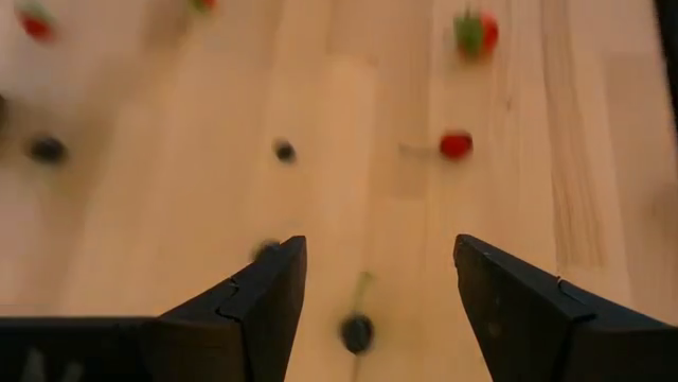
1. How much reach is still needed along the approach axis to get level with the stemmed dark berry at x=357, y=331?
About 9.7 cm along the axis.
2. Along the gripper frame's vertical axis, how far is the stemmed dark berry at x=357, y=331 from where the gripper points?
Go 11.8 cm down.
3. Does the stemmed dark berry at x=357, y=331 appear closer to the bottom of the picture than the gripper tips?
Yes.
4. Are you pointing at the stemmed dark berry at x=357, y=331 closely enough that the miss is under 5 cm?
No
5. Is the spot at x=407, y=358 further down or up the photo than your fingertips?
In the photo, the spot at x=407, y=358 appears further down.
